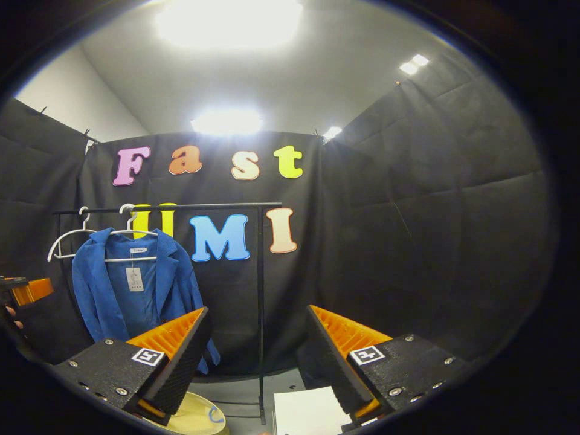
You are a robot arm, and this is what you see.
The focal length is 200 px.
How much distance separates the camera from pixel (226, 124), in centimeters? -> 247.7 cm
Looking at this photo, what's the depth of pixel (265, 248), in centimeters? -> 111.8 cm
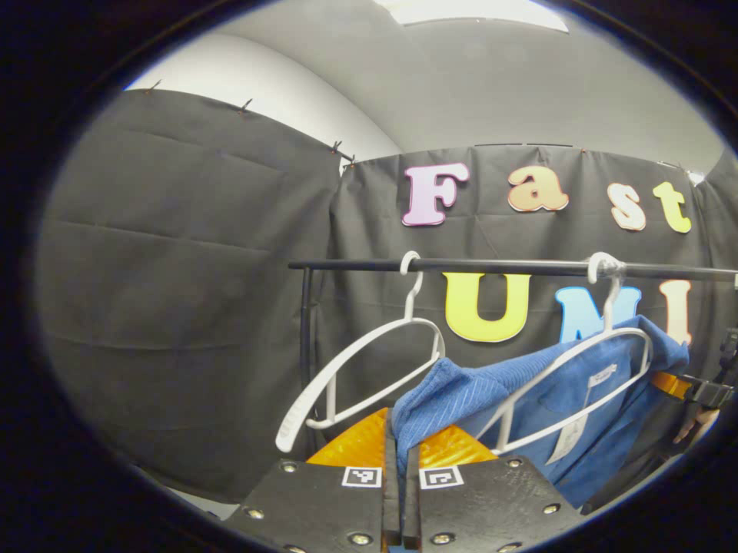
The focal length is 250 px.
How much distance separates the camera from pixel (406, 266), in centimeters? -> 30.6 cm
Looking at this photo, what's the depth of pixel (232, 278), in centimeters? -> 78.8 cm
